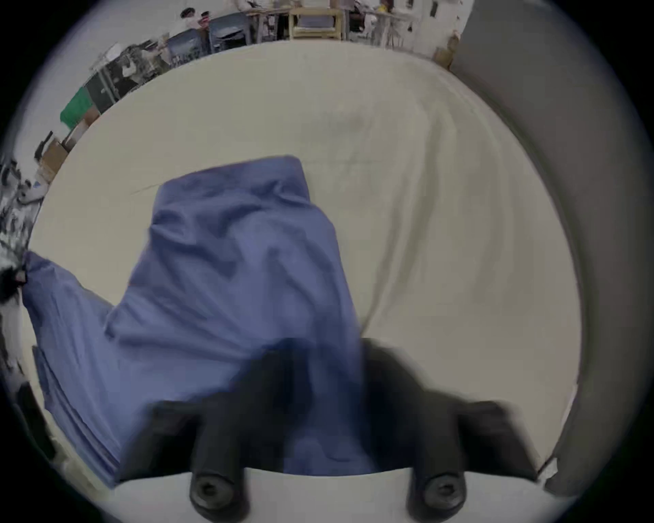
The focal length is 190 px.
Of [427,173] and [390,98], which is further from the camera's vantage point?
[390,98]

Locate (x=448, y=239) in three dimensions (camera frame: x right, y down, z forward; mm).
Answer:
(104, -19, 145)

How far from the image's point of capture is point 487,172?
178 mm

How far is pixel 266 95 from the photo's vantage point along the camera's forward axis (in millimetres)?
195

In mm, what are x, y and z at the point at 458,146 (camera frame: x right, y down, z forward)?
(172, -151, 186)

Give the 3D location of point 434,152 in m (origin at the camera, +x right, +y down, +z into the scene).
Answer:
(0.121, -0.124, 0.174)

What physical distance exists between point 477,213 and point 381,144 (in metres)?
0.124

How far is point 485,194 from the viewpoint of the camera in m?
0.164

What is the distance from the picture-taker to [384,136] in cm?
18.0

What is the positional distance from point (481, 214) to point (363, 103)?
199 millimetres

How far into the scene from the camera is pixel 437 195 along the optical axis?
15.4 cm

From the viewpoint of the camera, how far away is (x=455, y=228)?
0.147m

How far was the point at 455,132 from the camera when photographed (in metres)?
0.197

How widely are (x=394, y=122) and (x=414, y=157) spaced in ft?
0.213

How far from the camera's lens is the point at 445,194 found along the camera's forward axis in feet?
0.511

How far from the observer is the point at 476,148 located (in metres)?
0.192

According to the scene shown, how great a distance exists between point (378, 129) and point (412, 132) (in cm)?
4.2

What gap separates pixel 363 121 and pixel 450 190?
4.90 inches

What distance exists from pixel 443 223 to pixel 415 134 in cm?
12.2
